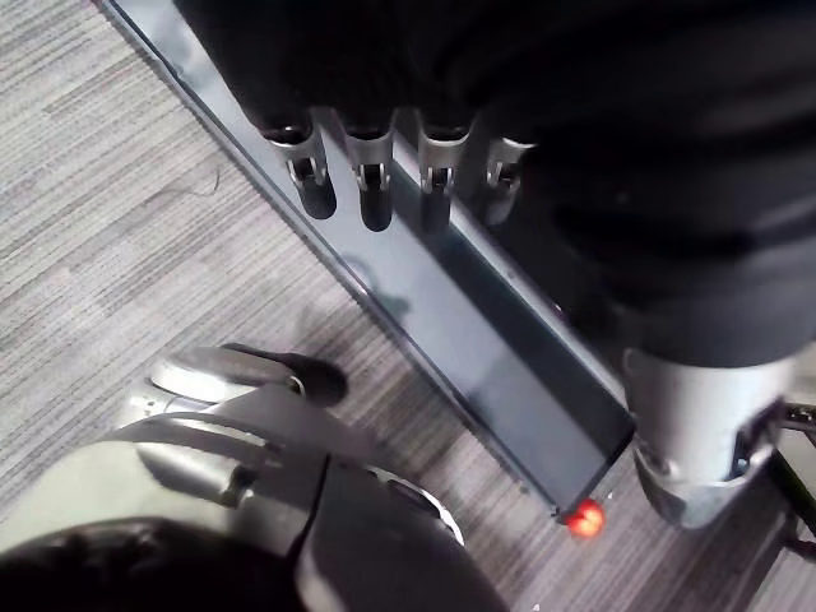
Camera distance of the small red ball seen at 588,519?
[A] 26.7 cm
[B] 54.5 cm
B
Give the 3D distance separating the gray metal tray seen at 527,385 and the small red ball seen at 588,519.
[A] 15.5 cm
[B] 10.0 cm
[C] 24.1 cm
C
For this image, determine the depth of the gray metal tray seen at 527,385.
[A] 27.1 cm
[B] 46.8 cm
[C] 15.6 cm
B
